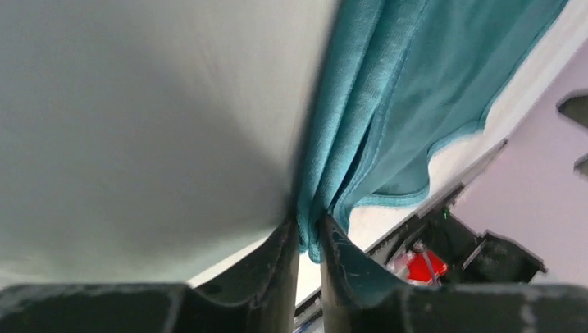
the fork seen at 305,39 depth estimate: not in view
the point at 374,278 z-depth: 0.077 metres
